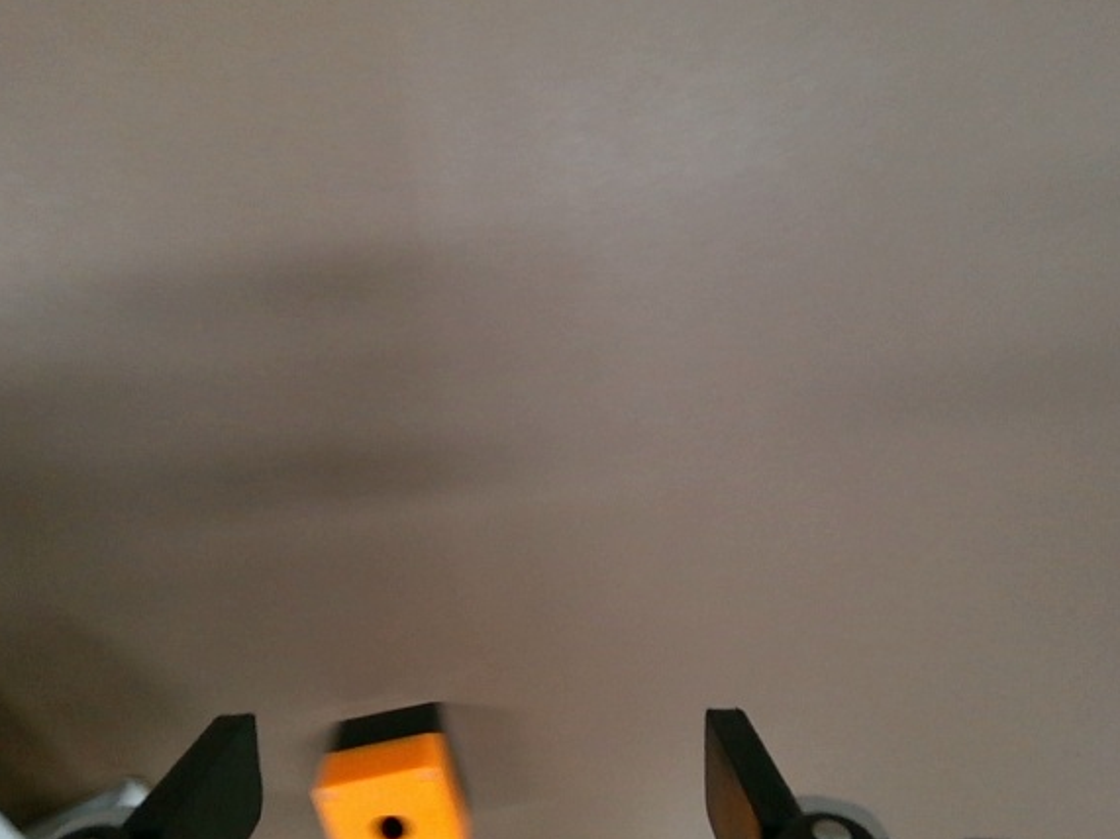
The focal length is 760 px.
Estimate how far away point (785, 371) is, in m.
0.445
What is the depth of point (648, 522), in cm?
47.1
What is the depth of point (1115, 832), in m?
0.569
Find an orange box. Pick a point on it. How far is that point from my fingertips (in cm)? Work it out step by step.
Where the fingertips would meet: pixel (482, 722), depth: about 16.4 cm
Orange box: pixel (391, 804), depth: about 45.4 cm
Forward = object depth - fingertip depth = 45.4 - 16.4 = 29.0 cm
Right of the fingertips: about -7.4 cm
Down from the fingertips: about 15.6 cm
Straight-line distance = sqrt(forward^2 + right^2 + down^2) = sqrt(29.0^2 + (-7.4)^2 + 15.6^2) = 33.8 cm
